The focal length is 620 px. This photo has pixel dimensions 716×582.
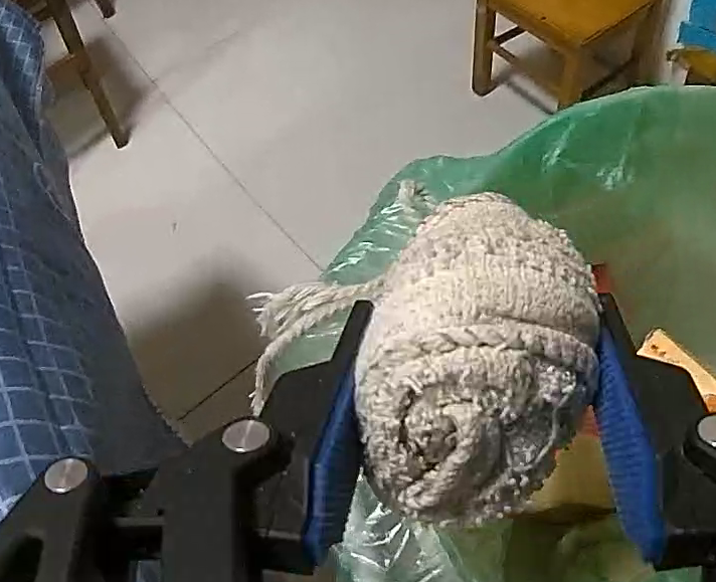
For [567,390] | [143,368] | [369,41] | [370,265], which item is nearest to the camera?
[567,390]

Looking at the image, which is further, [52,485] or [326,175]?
[326,175]

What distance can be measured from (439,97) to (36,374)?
1205mm

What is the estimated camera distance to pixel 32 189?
29.9cm

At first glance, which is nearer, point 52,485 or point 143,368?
point 52,485

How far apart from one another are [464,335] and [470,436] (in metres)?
0.016

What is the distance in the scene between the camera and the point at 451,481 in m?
0.094

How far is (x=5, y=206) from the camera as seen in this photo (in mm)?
249

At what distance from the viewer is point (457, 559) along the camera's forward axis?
145 millimetres

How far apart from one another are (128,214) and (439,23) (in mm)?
868

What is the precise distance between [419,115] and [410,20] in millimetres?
351

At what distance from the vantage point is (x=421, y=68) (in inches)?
52.22

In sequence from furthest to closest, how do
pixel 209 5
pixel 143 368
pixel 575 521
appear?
pixel 209 5
pixel 143 368
pixel 575 521

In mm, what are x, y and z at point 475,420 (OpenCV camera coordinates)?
(17, 20, 90)

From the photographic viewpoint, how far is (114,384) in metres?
0.231

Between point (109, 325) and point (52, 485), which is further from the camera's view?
point (109, 325)

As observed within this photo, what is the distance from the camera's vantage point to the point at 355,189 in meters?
1.169

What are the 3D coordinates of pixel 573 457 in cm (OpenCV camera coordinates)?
(8.7, 7.3, 24.3)

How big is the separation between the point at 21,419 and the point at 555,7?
104.0 centimetres

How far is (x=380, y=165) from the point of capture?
1191 mm

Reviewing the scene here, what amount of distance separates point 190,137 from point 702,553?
4.459 feet

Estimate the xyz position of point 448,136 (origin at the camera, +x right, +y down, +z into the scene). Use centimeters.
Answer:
(17.9, -31.1, 120.8)

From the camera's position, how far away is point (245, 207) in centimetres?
117.9
